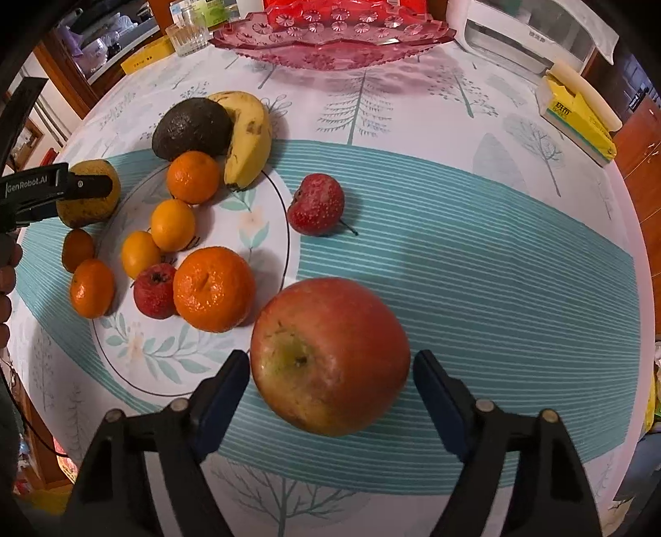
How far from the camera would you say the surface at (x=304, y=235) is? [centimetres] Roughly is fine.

Roughly 17 centimetres.

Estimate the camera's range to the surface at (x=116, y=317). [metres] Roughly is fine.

Roughly 0.14 metres.

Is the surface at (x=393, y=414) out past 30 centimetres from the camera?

No.

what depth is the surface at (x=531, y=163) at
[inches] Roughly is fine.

Roughly 7 inches.

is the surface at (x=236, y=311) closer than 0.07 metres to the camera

No.

